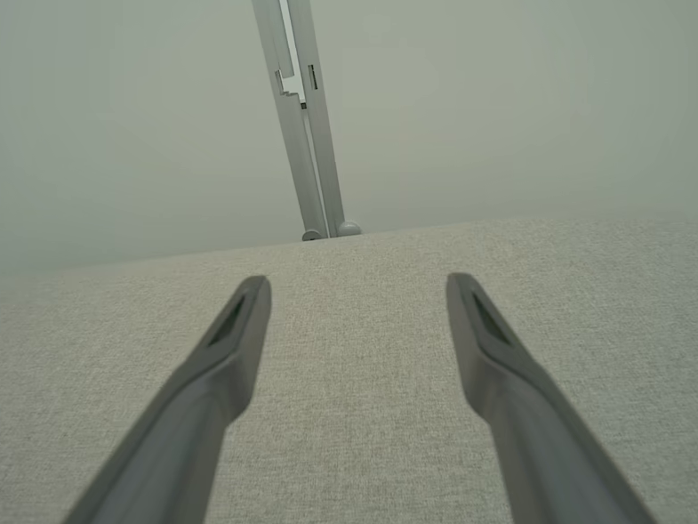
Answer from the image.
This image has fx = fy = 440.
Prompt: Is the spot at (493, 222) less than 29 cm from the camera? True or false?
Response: false

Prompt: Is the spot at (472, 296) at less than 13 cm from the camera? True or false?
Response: true

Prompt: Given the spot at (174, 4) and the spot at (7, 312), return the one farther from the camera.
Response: spot at (174, 4)

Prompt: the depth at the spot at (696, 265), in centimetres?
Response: 34.2

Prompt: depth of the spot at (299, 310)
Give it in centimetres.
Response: 34.5

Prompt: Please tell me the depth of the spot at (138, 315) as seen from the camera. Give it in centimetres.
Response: 37.0

